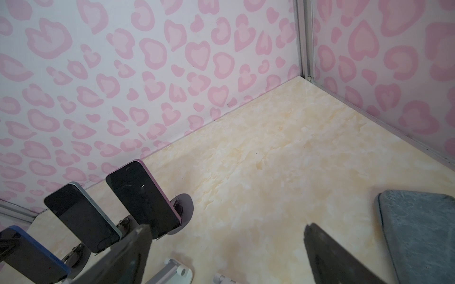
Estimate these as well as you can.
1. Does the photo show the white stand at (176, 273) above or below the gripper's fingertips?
below
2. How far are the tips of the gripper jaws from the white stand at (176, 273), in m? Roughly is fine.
0.24
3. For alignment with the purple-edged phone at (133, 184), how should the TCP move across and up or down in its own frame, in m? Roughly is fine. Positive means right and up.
-0.16, -0.10
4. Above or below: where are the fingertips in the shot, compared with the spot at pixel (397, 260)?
above
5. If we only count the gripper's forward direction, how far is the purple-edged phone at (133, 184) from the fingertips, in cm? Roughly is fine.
16
